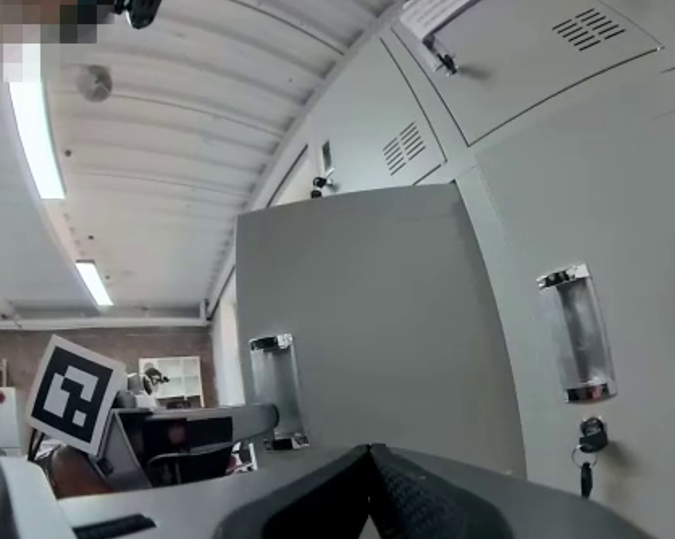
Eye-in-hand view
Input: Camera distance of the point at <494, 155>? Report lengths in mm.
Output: Estimated at 226 mm.
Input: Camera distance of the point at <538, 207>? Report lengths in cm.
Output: Somewhere near 18.2 cm.
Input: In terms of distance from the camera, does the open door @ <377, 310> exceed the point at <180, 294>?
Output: No
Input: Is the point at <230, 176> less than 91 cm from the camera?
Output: No
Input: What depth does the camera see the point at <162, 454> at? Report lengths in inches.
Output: Looks like 5.4 in.
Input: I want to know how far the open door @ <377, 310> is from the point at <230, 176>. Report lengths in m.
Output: The distance is about 2.215 m.
